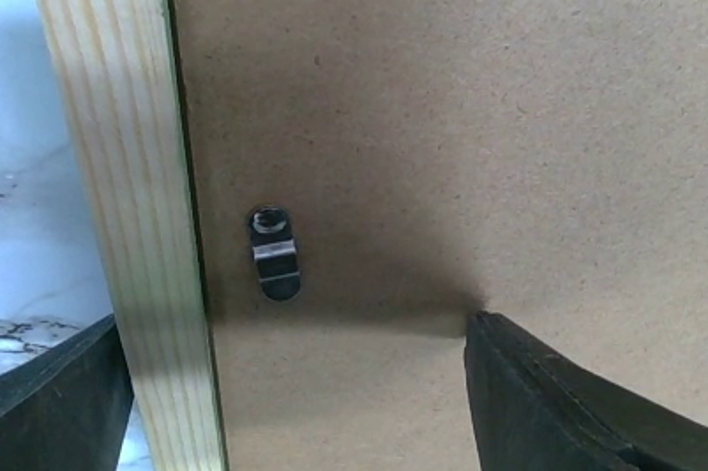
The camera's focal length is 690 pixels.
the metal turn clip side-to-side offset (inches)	0.2 to the left
